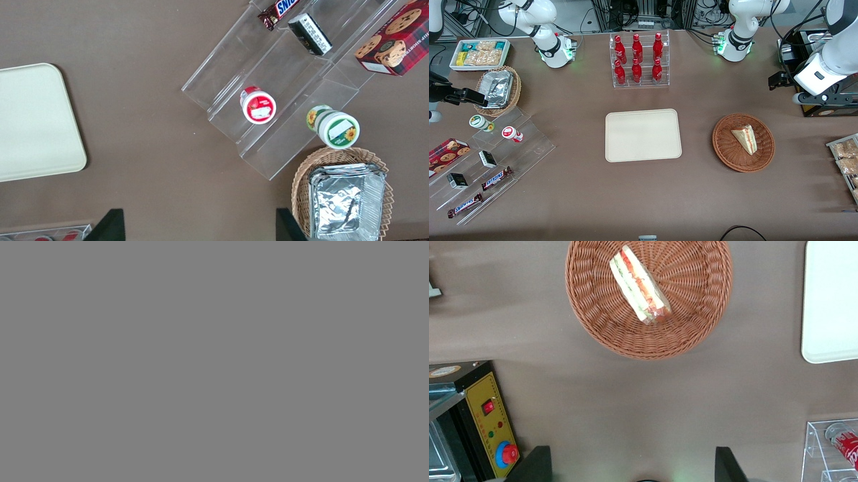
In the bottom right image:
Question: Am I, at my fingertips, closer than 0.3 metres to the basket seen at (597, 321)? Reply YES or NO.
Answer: NO

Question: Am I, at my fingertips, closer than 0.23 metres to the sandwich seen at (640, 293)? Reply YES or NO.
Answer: NO

